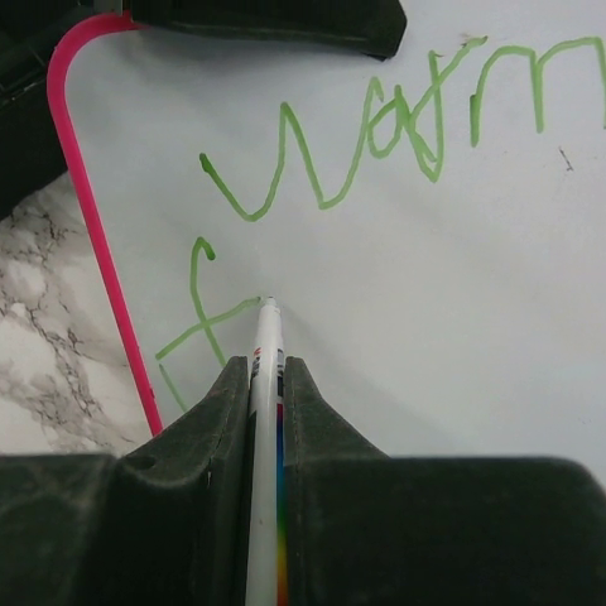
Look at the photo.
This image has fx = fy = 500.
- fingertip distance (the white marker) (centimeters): 7.0
